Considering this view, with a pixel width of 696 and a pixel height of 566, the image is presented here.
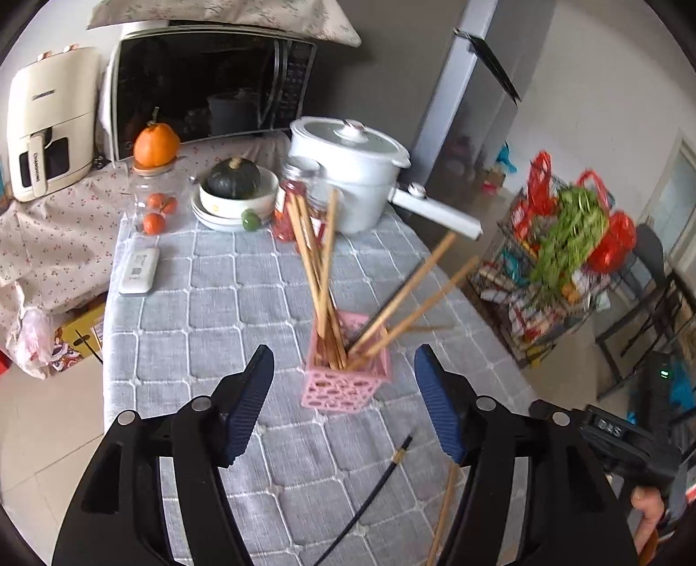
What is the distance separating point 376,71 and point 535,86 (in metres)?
2.344

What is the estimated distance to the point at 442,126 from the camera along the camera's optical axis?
553 mm

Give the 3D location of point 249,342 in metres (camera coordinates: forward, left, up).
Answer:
(0.329, 0.126, -0.076)

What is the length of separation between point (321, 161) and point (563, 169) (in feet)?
8.487

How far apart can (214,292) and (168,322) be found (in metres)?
0.084

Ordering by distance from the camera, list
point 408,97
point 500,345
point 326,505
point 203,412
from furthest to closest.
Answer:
point 408,97, point 500,345, point 326,505, point 203,412

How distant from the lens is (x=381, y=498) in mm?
228

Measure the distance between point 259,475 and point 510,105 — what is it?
1350 millimetres

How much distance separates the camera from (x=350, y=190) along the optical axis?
1.502 feet

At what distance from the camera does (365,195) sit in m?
0.475

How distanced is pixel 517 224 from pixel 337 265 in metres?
0.455

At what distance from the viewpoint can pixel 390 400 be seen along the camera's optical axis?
32.2cm

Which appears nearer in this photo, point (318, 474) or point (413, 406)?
point (318, 474)

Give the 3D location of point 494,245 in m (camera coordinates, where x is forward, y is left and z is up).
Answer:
(0.678, -0.406, 0.103)

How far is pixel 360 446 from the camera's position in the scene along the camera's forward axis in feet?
0.889

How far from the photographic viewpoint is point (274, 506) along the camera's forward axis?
19.8cm

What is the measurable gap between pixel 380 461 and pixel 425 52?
81.0cm

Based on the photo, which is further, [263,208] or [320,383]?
[263,208]

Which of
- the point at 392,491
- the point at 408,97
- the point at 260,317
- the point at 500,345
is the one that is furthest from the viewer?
the point at 408,97

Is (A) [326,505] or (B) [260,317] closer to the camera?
(A) [326,505]

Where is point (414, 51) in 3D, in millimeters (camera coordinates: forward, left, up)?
(490, -167, 579)

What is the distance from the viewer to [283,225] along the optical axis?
45.9 centimetres

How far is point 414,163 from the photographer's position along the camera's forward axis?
648 millimetres
